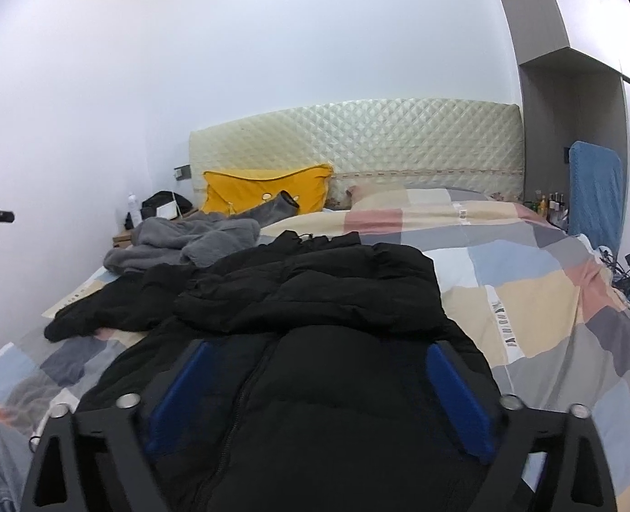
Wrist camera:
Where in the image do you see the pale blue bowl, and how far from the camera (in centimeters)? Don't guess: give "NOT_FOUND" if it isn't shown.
NOT_FOUND
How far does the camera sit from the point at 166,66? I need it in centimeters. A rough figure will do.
129
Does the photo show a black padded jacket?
Yep.
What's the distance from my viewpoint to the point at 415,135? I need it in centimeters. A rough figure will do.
111
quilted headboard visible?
Yep.
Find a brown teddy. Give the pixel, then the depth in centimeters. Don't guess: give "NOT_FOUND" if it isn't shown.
NOT_FOUND
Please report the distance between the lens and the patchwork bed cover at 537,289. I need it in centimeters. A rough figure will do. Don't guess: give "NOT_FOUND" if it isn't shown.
45
